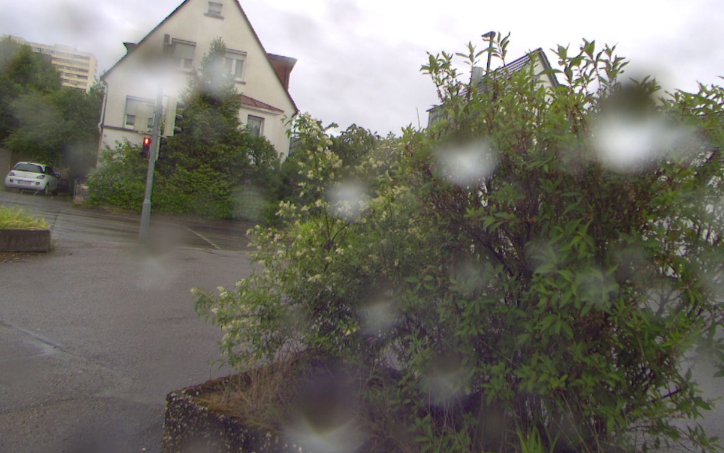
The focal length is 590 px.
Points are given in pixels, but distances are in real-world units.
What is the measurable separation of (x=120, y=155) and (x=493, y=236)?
89.8ft

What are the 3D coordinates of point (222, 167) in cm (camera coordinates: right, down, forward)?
(-582, -238, 2528)

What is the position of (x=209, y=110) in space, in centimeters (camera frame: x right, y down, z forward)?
(-624, -464, 2475)

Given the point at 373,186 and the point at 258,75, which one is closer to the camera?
the point at 373,186

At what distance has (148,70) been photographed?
27.1 m

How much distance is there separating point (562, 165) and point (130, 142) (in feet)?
90.0

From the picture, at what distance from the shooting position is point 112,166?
24473 mm

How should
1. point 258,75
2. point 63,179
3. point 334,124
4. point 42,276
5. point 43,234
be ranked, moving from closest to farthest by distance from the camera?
point 42,276 < point 43,234 < point 258,75 < point 63,179 < point 334,124

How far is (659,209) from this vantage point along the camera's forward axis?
192cm

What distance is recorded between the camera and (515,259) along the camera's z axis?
94.9 inches

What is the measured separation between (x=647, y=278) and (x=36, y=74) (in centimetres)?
4392

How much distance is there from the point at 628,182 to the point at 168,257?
9767 mm

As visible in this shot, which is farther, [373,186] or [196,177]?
[196,177]

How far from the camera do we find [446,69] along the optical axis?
7.91ft

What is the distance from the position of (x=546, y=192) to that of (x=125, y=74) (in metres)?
27.8

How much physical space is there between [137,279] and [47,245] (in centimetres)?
198

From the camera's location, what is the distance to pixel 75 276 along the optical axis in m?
7.65

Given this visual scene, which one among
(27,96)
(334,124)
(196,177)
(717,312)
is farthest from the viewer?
(334,124)

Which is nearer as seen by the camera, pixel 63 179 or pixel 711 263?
pixel 711 263

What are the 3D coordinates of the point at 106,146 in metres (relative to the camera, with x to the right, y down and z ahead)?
(-10.44, -3.17, 25.03)

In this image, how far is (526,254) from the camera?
2.22m

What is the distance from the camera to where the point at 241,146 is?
84.4 feet

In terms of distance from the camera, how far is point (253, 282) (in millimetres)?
8627
